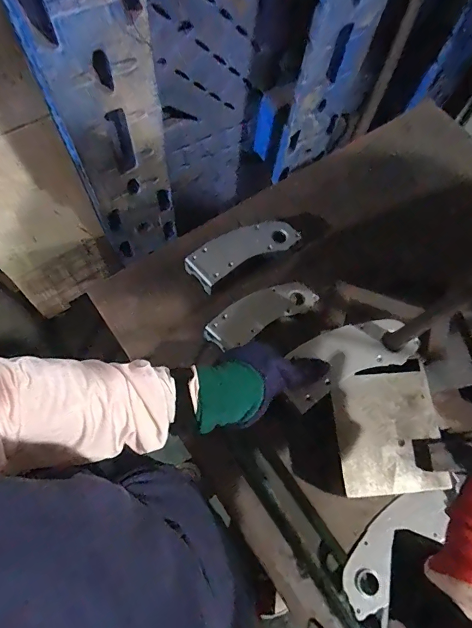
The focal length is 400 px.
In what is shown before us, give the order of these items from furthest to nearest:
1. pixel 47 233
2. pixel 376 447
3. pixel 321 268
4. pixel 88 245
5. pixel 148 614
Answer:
1. pixel 88 245
2. pixel 47 233
3. pixel 321 268
4. pixel 376 447
5. pixel 148 614

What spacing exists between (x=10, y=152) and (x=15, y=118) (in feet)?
0.229

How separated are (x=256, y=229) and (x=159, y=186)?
240 mm

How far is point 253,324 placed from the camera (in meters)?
0.593

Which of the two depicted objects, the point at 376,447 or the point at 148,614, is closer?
the point at 148,614

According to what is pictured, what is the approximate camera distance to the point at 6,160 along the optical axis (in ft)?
2.394

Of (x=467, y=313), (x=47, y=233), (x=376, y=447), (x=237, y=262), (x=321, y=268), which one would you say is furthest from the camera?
(x=47, y=233)

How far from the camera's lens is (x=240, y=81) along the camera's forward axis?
787 mm

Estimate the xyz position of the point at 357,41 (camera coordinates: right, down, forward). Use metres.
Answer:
(0.213, -0.480, 0.696)

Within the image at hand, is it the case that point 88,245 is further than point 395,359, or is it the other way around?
point 88,245

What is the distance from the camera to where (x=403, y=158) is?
760 mm

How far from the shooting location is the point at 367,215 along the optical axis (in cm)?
71.1

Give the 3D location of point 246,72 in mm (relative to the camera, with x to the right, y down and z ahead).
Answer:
(21, -472, 771)

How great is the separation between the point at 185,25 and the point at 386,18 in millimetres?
350

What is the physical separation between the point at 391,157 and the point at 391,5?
0.241 m

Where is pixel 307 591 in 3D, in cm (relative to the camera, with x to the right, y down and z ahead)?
(9.3, 36.1, 51.5)

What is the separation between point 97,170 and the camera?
64.7 centimetres

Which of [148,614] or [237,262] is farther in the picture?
[237,262]

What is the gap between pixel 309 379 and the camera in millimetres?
425

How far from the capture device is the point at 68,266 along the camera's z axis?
3.602 ft

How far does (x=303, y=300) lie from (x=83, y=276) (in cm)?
77.7

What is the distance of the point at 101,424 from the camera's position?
0.351m

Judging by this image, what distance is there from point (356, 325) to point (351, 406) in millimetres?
96
